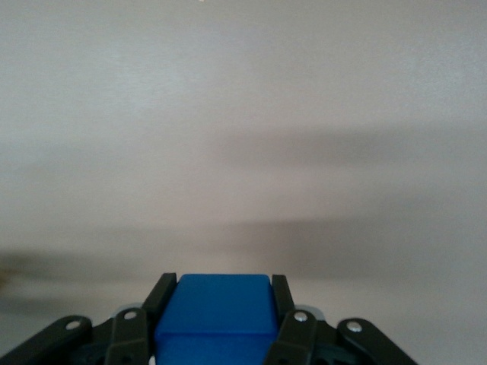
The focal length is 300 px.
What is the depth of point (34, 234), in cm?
28.7
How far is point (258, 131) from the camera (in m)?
0.25
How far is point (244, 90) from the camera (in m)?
0.24
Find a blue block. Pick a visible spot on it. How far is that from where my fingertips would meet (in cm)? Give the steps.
Where the fingertips would meet: pixel (226, 290), depth ≈ 16.4 cm
Blue block: pixel (218, 317), depth ≈ 12.3 cm
Ahead = object depth - fingertip depth = 12.3 - 16.4 = -4.1 cm
Right of the fingertips ≈ 0.0 cm
Down from the fingertips ≈ -0.4 cm
Total distance = √(ahead² + right² + down²) = √((-4.1)² + 0.0² + (-0.4)²) = 4.1 cm
